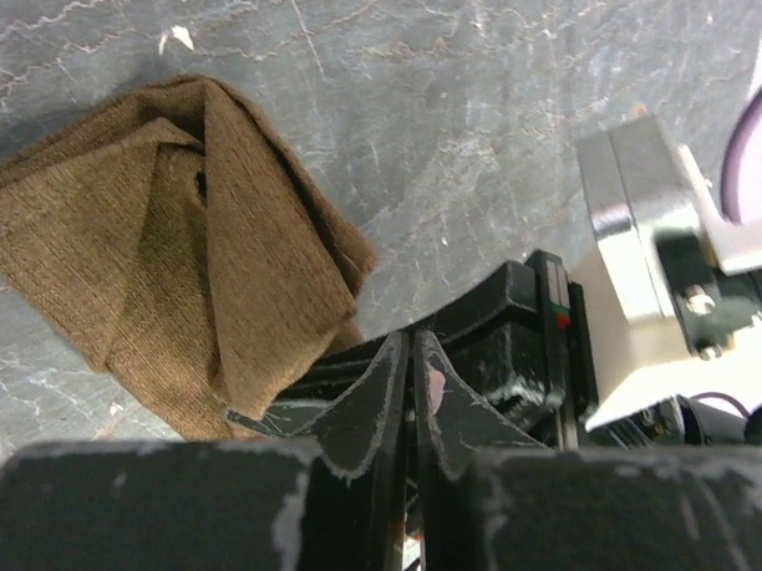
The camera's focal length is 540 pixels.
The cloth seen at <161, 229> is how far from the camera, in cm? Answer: 17.5 cm
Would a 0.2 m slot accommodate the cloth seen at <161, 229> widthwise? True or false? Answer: True
